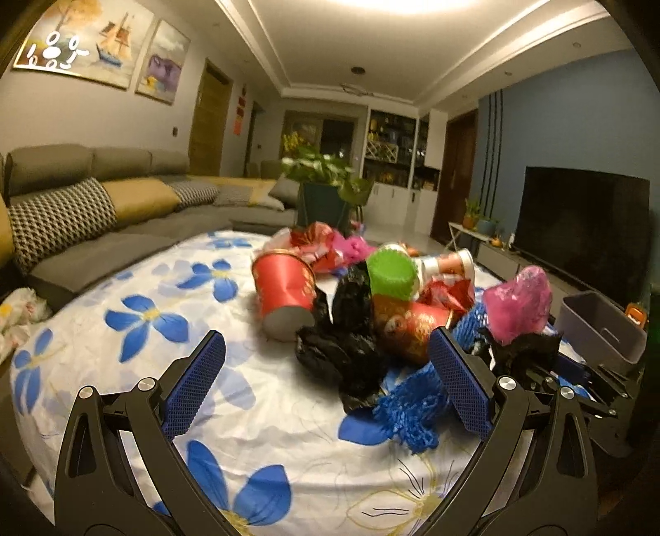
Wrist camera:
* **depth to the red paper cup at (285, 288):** 24.4cm.
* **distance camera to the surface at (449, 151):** 392.8cm.
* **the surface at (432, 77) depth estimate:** 289.2cm.
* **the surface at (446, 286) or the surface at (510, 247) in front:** The surface at (446, 286).
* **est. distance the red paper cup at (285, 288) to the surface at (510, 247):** 262.8cm.
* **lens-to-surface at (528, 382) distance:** 12.8cm.
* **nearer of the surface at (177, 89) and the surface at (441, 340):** The surface at (441, 340).
